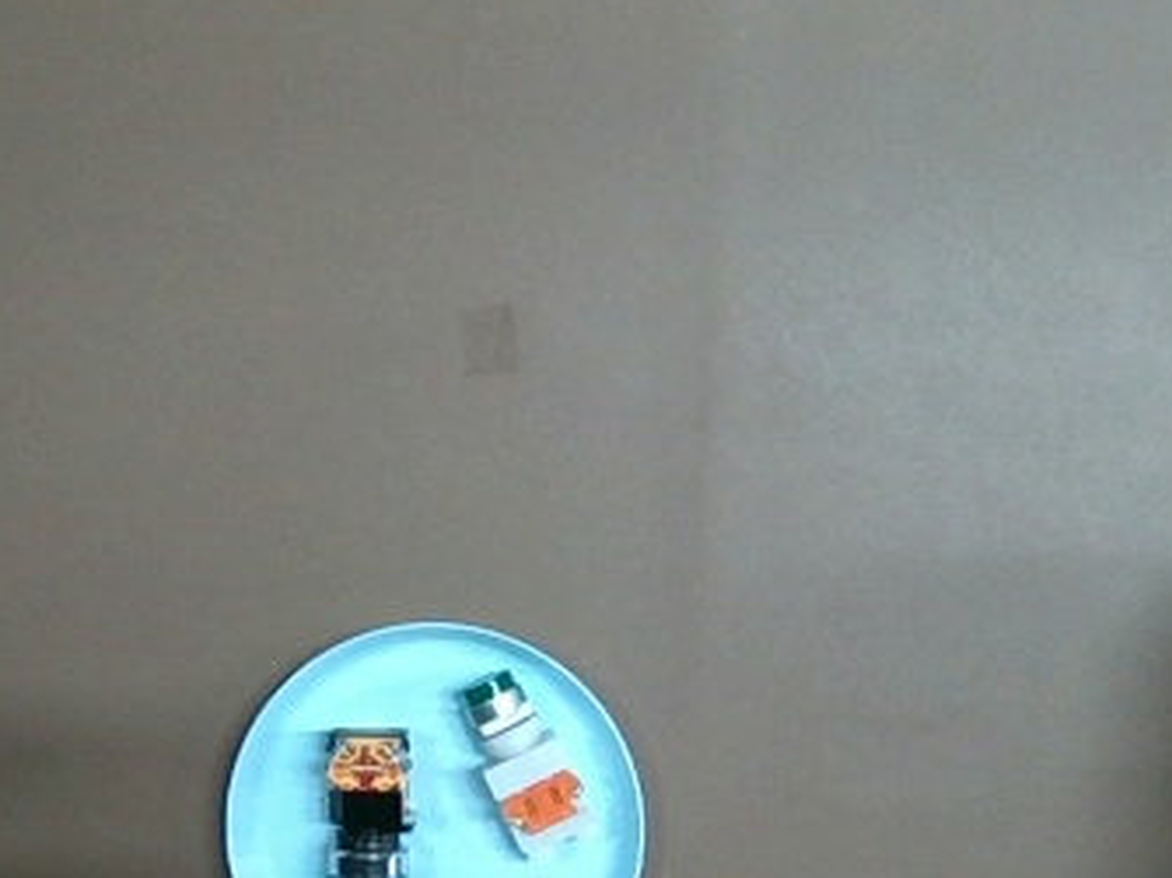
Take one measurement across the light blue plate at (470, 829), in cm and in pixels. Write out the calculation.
True size ≈ 18.5 cm
Edges: (225, 829), (641, 829)
Apparent size = 641 - 225 = 416 px
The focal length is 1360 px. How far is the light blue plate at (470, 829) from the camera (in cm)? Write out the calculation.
Depth = focal length · true size / apparent size = 1360 · 18.5 / 416 = 60.5 cm
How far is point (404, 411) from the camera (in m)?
0.597
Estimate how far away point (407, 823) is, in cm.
60.1
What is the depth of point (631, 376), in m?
0.590
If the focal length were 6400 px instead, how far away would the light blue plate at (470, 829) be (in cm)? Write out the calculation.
Depth = focal length · true size / apparent size = 6400 · 18.5 / 416 = 284.6 cm
